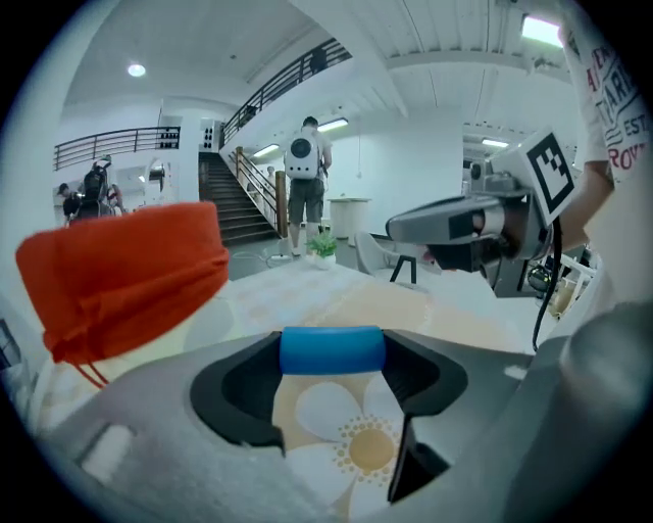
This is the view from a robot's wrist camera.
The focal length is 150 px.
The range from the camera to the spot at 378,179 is 2785 millimeters.
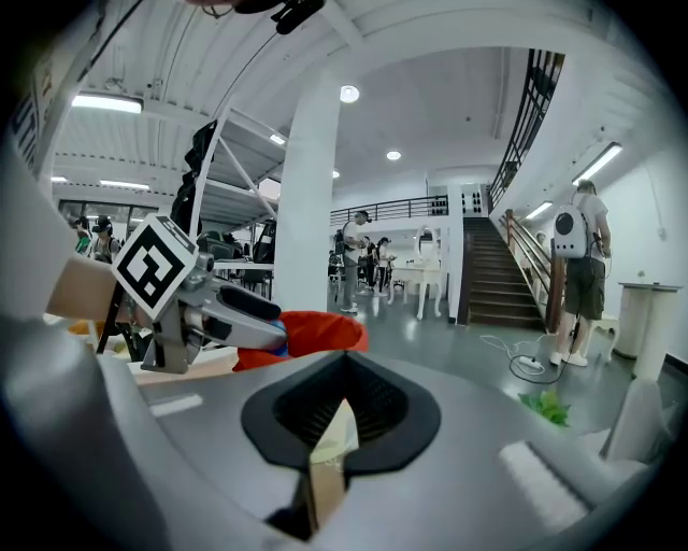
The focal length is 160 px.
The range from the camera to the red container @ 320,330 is 299 millimeters.
